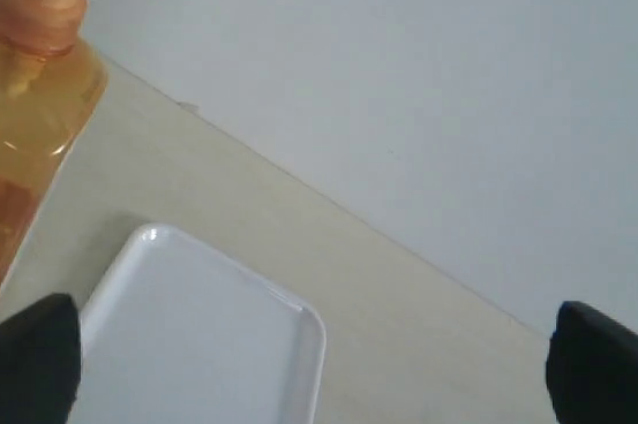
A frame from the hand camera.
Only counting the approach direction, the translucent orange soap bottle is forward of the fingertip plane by 134 millimeters.
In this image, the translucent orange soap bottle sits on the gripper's left.
